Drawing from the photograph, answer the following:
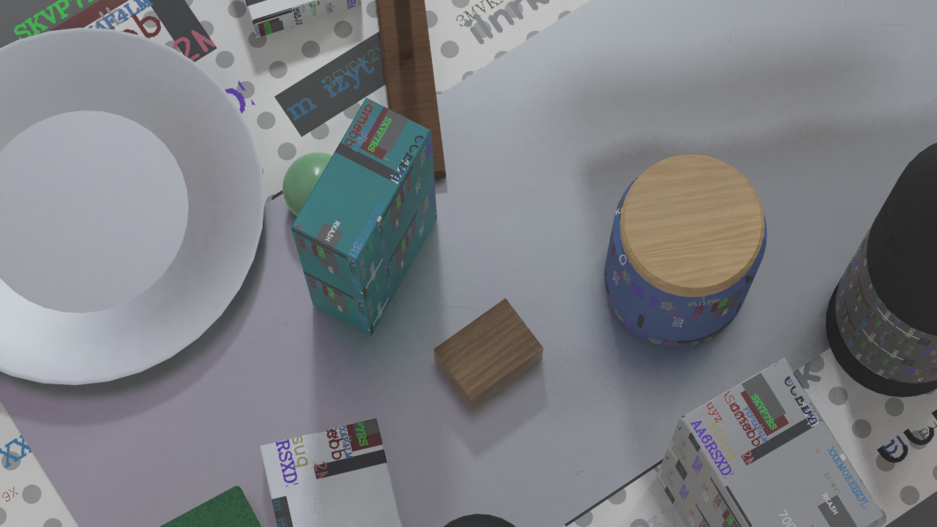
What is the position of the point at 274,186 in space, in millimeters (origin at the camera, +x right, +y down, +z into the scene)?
(-118, -47, 1443)

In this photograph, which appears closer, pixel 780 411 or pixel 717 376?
pixel 780 411

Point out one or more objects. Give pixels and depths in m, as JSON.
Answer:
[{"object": "block", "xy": [488, 353], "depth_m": 1.384}, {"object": "plate", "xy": [116, 204], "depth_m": 1.436}]

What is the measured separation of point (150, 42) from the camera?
4.740 feet

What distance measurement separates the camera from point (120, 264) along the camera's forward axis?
4.678ft

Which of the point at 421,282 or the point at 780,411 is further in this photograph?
the point at 421,282

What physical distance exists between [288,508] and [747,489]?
0.952 ft

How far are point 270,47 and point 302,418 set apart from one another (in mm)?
236

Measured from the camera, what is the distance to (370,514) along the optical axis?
53.60 inches

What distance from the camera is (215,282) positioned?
4.626 feet

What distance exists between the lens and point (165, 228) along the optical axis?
4.697 feet

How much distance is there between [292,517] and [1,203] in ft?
0.884

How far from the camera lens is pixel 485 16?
147.1cm

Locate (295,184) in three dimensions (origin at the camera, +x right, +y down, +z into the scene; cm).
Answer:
(-10.3, -4.7, 140.2)

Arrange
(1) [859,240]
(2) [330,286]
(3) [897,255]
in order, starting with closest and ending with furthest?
(3) [897,255]
(2) [330,286]
(1) [859,240]

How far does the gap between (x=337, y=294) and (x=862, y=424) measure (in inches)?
12.67

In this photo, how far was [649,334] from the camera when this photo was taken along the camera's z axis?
1394 mm

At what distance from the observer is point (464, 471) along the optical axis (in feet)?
4.580
